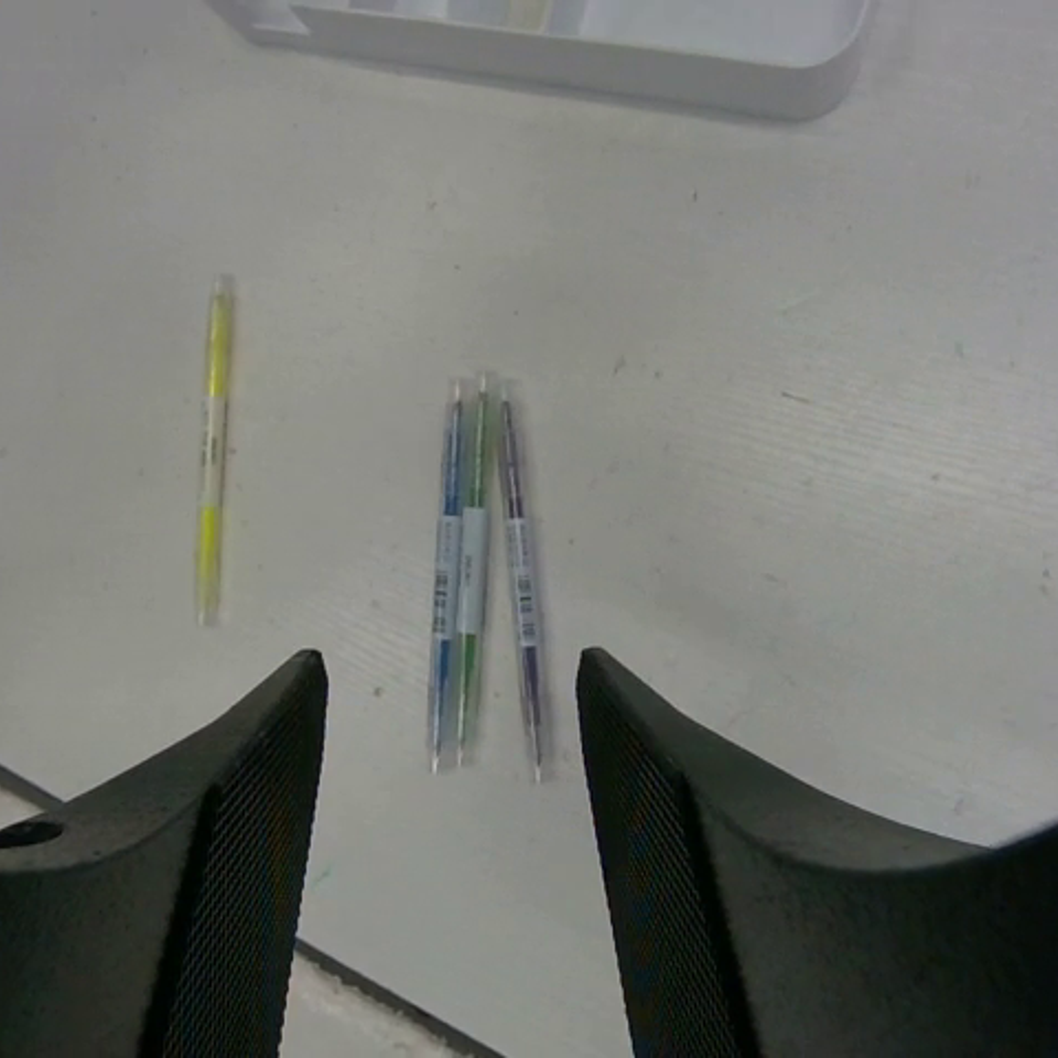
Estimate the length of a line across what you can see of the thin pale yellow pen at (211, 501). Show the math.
True size ~ 15.2 cm
Edges: (206, 625), (222, 279)
Size in the image = sqrt((222 - 206)**2 + (625 - 279)**2) = 346 px
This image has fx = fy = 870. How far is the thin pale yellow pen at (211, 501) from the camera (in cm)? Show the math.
Depth = focal length * true size / size in the image = 870 * 15.2 / 346 = 38.2 cm
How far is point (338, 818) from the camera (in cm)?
36.1
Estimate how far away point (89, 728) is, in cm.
40.7
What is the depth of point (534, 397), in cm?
33.1
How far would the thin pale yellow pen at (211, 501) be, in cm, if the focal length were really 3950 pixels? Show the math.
Depth = focal length * true size / size in the image = 3950 * 15.2 / 346 = 173.5 cm
